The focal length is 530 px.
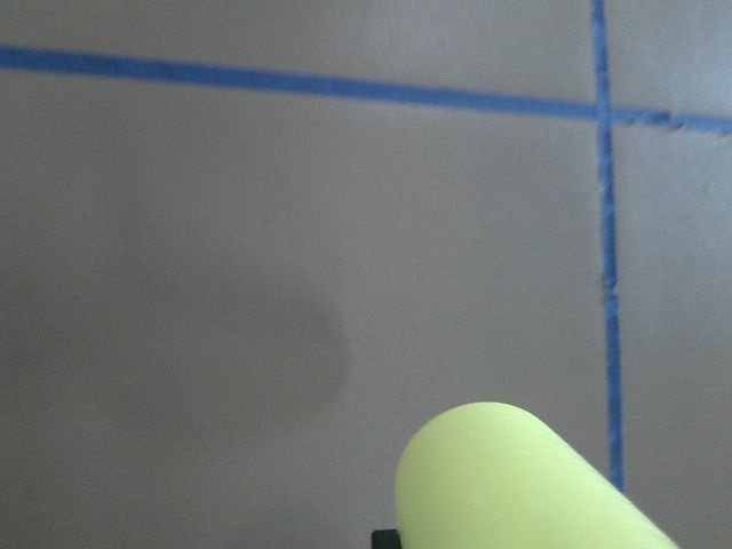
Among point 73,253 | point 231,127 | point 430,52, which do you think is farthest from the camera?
point 430,52

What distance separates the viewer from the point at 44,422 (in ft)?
0.84

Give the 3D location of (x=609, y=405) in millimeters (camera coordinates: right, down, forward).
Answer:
(157, 83, 345)

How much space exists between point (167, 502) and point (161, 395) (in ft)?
0.18

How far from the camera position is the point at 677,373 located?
1.182 ft

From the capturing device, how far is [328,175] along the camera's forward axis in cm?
30.1

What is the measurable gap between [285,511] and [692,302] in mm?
301

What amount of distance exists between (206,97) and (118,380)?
154mm

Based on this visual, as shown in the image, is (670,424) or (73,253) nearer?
(73,253)

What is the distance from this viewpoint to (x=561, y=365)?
33.5 centimetres

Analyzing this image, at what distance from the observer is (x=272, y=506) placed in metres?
0.28

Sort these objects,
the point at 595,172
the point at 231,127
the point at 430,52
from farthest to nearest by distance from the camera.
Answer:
the point at 595,172, the point at 430,52, the point at 231,127

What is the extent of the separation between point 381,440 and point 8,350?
0.20m

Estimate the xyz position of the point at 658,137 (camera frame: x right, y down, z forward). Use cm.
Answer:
(20.0, -9.6, 36.4)

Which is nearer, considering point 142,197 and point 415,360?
point 142,197

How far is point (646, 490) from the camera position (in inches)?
13.73

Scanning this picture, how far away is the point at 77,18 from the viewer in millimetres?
272

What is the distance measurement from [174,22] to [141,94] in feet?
0.14

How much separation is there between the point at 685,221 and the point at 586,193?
0.08m

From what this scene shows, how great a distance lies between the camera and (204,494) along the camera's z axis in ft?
0.90

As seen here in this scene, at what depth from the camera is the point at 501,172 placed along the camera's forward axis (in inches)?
12.98

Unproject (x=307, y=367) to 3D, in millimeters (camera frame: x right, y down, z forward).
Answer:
(-33, 49, 292)

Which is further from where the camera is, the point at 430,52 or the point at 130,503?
the point at 430,52
